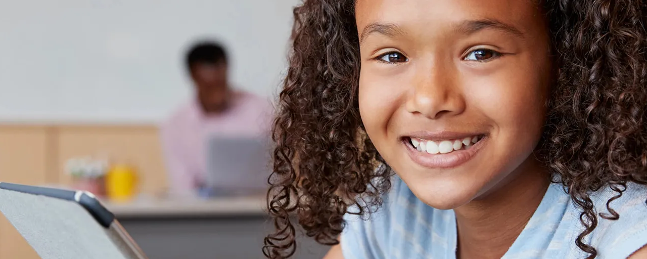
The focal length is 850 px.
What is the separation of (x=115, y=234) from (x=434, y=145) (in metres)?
0.38

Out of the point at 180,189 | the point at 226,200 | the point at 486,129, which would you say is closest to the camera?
the point at 486,129

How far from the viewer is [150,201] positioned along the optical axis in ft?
10.8

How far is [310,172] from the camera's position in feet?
3.61

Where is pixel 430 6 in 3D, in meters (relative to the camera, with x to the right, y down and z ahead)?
(0.10, -0.12, 0.83)

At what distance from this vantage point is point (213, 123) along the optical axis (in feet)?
15.5

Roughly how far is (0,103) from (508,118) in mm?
4257

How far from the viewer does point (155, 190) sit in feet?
16.1

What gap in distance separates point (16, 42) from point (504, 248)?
13.7ft

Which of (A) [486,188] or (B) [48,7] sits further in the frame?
(B) [48,7]

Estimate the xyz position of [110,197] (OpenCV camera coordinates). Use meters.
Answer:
(-0.91, 0.29, 3.56)

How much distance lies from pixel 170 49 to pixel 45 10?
73cm

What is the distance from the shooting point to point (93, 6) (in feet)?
15.6

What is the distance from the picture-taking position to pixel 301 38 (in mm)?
1100

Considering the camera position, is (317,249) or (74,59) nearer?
(317,249)

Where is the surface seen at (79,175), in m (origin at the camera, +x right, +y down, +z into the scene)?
(-1.05, 0.20, 3.57)

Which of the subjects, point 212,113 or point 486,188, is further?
point 212,113

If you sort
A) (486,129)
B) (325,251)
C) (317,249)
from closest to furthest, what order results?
(486,129) < (317,249) < (325,251)

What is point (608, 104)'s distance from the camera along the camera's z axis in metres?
0.86

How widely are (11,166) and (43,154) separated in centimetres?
19

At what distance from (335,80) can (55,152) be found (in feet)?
12.9

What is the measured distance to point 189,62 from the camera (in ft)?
15.4

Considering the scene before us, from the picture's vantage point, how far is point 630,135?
2.74ft
